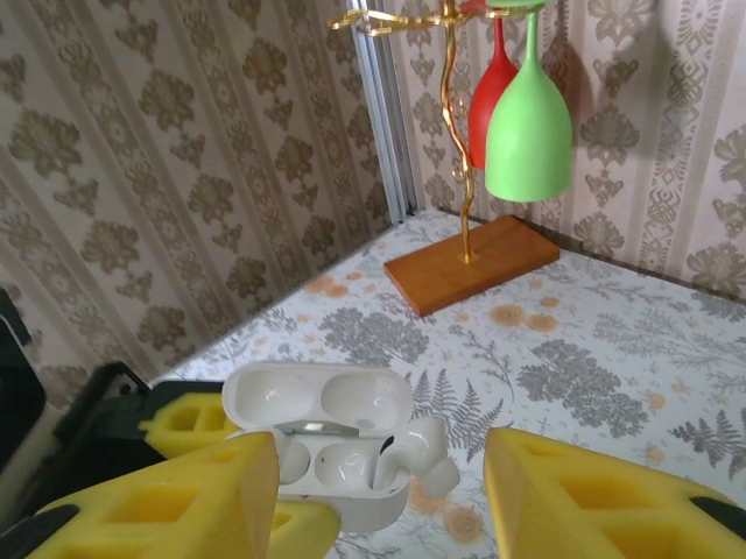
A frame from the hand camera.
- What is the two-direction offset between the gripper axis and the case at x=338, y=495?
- Move the gripper 1.2 centimetres left and 4.0 centimetres down.
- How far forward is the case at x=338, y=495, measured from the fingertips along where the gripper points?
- Roughly 2.2 centimetres ahead of the tips.
